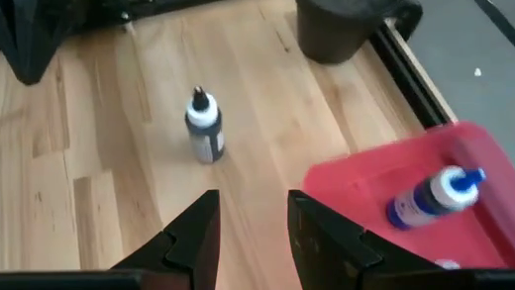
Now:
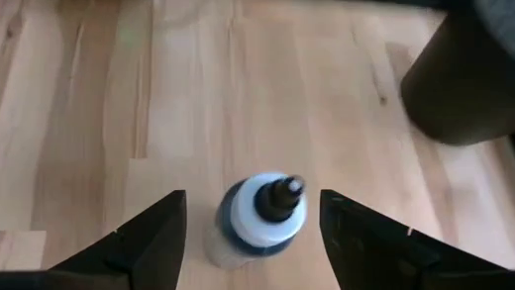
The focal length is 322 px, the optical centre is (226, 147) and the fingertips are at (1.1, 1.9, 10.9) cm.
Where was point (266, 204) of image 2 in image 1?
[198, 104]
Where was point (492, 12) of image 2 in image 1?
out of view
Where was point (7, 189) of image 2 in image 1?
[85, 155]
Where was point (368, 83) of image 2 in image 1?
[276, 42]
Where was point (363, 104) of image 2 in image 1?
[275, 55]
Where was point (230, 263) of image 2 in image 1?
[204, 153]
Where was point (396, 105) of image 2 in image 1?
[297, 50]
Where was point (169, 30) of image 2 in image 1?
[145, 47]
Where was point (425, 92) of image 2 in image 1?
[306, 39]
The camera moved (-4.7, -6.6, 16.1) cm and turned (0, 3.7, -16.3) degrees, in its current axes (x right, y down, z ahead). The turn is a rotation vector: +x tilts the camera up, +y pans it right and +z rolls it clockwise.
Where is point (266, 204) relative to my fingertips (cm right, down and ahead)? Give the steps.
Match in image 1: (198, 104)
Lens distortion: small
Without the rotation = (198, 104) rotated by (0, -3.7, 16.3) degrees = (191, 95)
Parallax in y = 95 - 204 = -109 px
Pixels from centre = 95 - 147 = -52 px
Depth = (focal length * move down - pixels from centre * move ahead) / parallax = (322 * (-6.6) - (-52) * 16.1) / (-109) = (-2125.2 - (-837.2)) / (-109) = -1288 / (-109) = 11.8 cm
Right of the camera = (x - centre x) * depth / focal length = (266 - 226) * 11.8 / 322 = 1.5 cm
Down from the camera = (y - centre y) * depth / focal length = (204 - 147) * 11.8 / 322 = 2.1 cm
Offset = (right, down, depth) - fingertips = (1.5, 2.1, 11.8) - (1.1, 1.9, 10.9) = (0.4, 0.2, 0.9) cm
Would the fingertips close on that exact spot? maybe
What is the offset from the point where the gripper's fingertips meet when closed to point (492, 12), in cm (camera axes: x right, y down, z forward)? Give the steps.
Match in image 1: out of view, so can't triangulate
Depth: about 19.8 cm
Right of the camera: about 16.5 cm
Down from the camera: about -8.4 cm
Offset = (right, down, depth) - fingertips = (16.5, -8.4, 19.8) - (1.1, 1.9, 10.9) = (15.4, -10.3, 8.9) cm
Would the fingertips close on that exact spot? no
